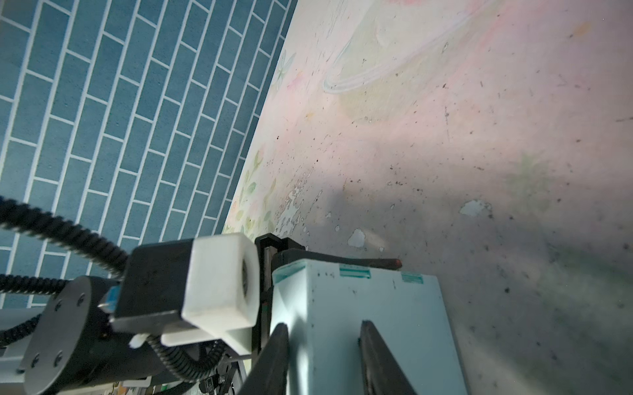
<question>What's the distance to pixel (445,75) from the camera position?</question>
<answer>7.3 in</answer>
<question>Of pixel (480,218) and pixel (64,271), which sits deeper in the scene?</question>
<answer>pixel (64,271)</answer>
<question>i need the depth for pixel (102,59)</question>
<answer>18.6 in</answer>
